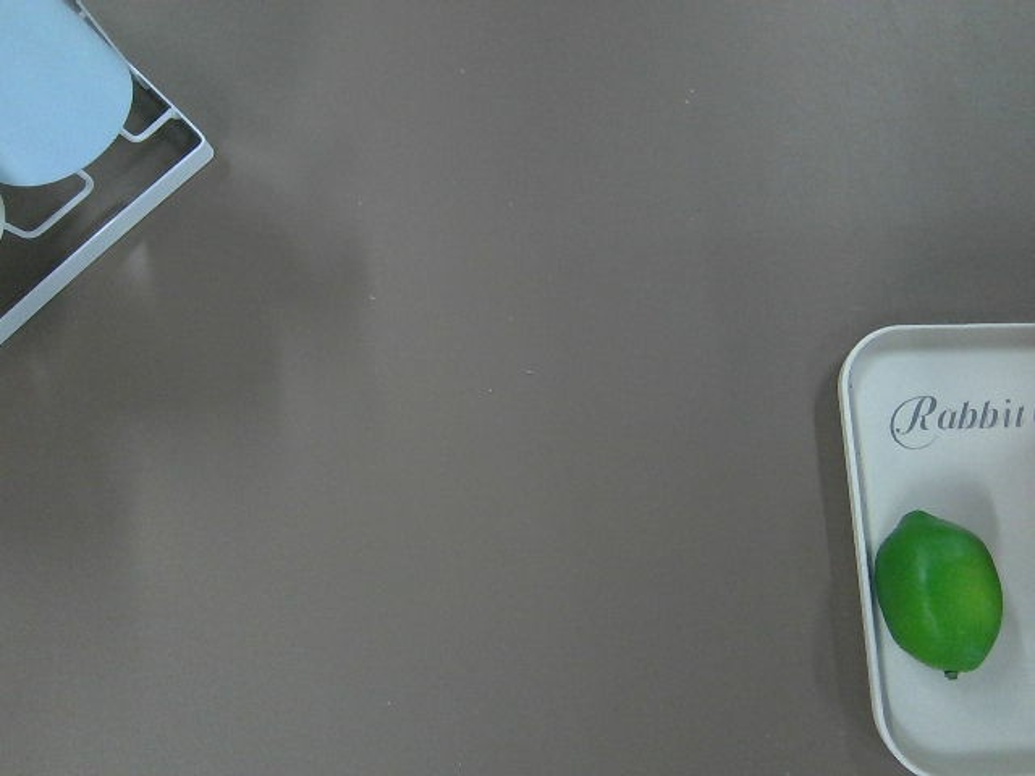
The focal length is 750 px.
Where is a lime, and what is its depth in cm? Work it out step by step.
Location: (935, 577)
Edge pixels: (906, 648), (972, 534)
Apparent size = √((972 − 906)² + (648 − 534)²) = 132 px
True size ≈ 6.0 cm
Distance from the camera = focal length × true size ÷ apparent size = 750 × 6.0 ÷ 132 = 34.1 cm
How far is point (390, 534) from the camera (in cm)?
36.7
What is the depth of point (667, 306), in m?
0.393
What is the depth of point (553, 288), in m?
0.392
